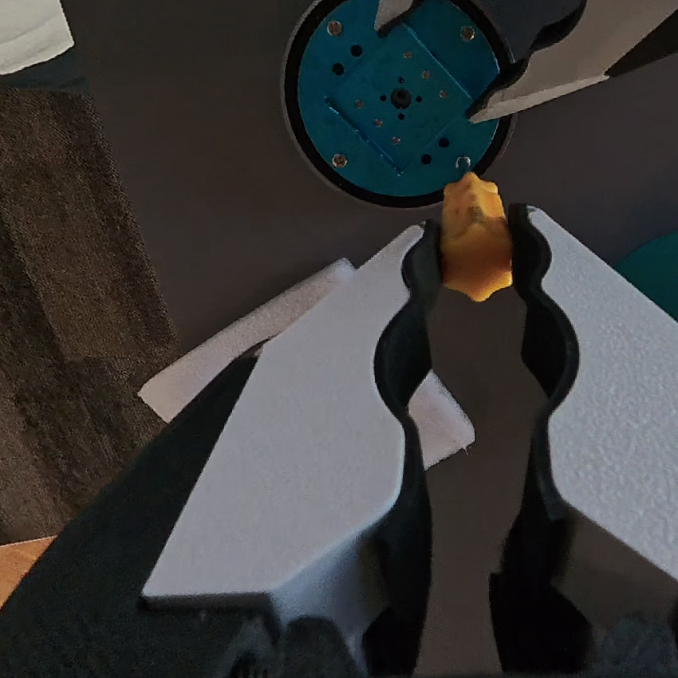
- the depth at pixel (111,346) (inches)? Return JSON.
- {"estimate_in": 67.1}
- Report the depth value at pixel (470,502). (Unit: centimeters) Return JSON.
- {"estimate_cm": 36.3}
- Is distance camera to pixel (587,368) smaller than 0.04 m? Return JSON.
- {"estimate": false}
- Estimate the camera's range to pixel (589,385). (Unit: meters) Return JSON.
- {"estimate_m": 0.084}
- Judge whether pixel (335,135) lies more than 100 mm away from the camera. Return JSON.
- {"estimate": true}
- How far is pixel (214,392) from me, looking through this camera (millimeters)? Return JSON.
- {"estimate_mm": 96}
